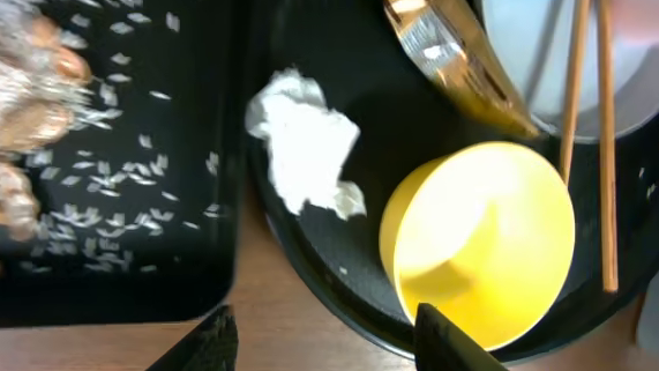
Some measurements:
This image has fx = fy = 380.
The white tissue wad at x=306, y=146 has a depth from the camera of 0.183 m.
Pixel x=349, y=191 is at a depth of 0.227 m.
Between pixel x=306, y=265 and the yellow bowl at x=478, y=249, the one lying at greater depth is the yellow bowl at x=478, y=249.
The distance from the camera to pixel x=222, y=99 is 0.204 m.
